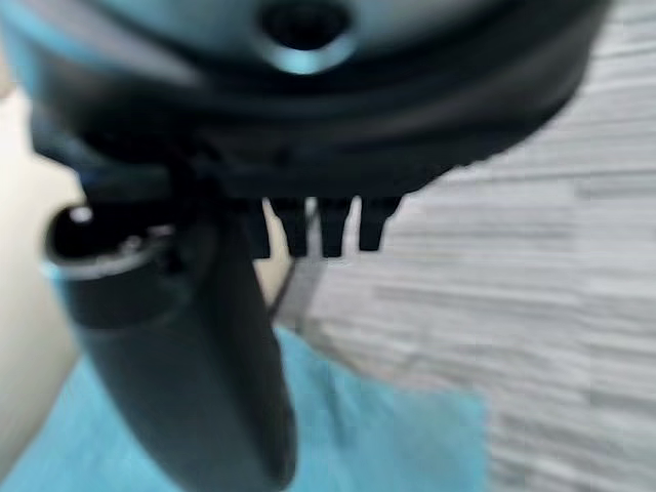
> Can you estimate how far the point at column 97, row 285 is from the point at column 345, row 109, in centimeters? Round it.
6 centimeters
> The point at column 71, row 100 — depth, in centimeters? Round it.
5 centimeters
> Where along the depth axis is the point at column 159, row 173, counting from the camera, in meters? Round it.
0.06 meters
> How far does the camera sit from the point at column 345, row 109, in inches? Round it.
2 inches
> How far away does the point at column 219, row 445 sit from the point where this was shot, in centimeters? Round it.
9 centimeters
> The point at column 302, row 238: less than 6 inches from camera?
Yes
